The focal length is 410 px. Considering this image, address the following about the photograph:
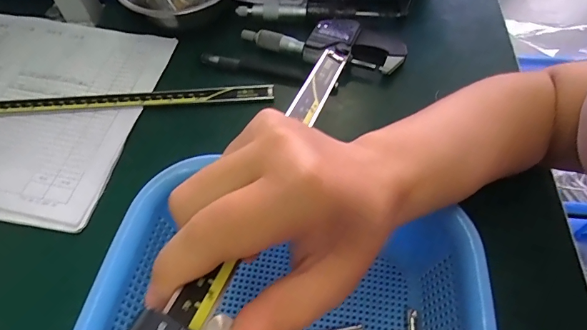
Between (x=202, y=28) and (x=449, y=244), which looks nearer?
(x=449, y=244)

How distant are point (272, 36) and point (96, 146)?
0.618 ft

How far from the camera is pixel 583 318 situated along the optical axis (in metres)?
0.288

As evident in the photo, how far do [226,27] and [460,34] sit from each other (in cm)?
24.0

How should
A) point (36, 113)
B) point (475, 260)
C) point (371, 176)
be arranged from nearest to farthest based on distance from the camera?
point (371, 176)
point (475, 260)
point (36, 113)

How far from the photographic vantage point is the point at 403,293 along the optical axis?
11.18 inches

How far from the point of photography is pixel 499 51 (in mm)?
421

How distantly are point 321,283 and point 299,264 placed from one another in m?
0.012

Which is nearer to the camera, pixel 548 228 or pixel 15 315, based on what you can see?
pixel 548 228

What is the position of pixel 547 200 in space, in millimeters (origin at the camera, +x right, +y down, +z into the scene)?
(194, 27, 314)

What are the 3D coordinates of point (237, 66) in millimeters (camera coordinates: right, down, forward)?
(-54, -96, 398)

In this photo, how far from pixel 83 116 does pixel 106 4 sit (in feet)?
0.500

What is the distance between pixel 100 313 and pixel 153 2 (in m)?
0.315

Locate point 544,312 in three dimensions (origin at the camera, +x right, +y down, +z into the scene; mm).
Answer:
(187, 110, 307)

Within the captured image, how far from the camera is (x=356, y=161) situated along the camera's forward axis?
0.195 metres

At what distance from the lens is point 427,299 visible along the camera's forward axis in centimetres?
26.9

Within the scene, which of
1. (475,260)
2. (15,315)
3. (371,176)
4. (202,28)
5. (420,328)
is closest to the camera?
(371,176)

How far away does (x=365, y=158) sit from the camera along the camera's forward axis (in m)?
0.200

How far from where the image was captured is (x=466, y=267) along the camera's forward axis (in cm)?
23.1

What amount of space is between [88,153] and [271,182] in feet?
0.886

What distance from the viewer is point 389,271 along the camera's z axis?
29.2cm

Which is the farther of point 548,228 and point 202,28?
point 202,28

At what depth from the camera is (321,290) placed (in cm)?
15.9
